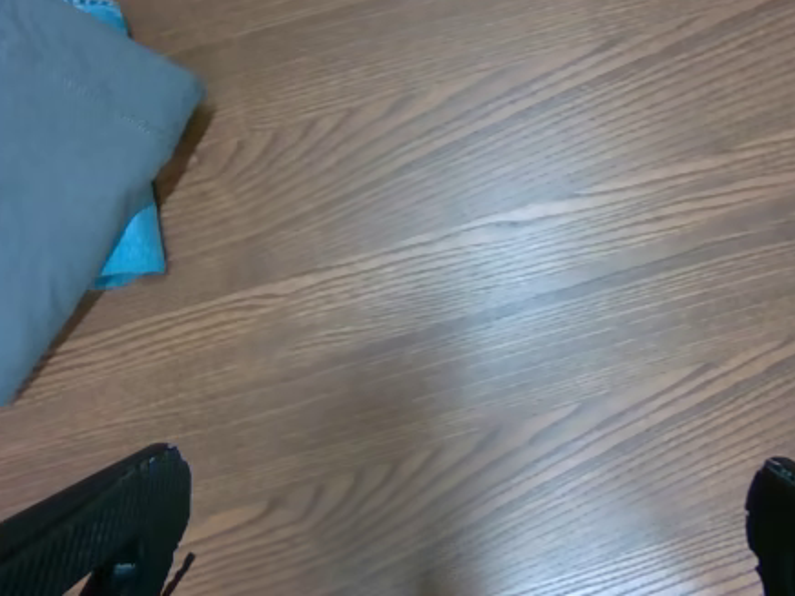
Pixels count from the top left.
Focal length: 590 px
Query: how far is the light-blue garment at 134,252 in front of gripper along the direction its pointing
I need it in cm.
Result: about 33.2 cm
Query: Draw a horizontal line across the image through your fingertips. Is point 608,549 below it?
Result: yes
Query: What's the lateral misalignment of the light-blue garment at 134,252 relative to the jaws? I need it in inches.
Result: left 10.0 in
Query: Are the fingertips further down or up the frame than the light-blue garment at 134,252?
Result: down
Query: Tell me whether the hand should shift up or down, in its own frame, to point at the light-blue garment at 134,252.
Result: down
